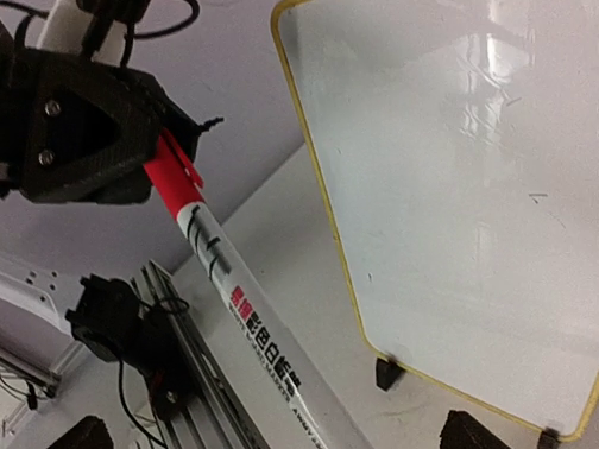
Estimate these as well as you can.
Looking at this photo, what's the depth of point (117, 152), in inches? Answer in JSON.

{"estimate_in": 5.2}

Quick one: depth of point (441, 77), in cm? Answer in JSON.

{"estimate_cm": 17.7}

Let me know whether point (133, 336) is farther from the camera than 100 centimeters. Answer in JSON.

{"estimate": false}

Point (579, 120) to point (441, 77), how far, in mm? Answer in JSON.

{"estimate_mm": 67}

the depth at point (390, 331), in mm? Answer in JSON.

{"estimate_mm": 324}

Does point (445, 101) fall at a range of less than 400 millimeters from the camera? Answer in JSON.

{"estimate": true}

